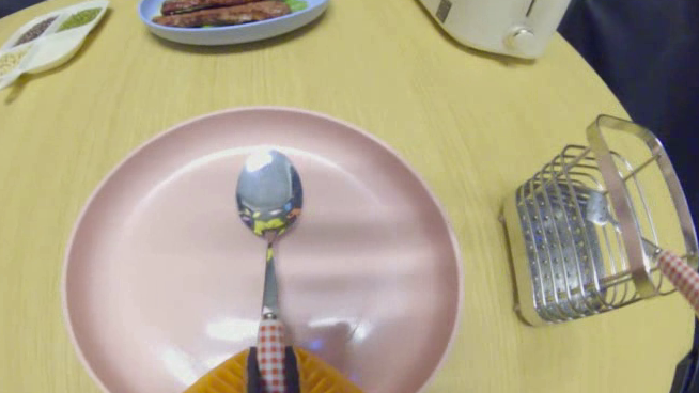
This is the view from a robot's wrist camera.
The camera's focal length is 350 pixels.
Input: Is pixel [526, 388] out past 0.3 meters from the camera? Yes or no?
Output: no
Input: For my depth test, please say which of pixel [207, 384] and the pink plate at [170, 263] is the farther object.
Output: The pink plate at [170, 263] is the farther one.
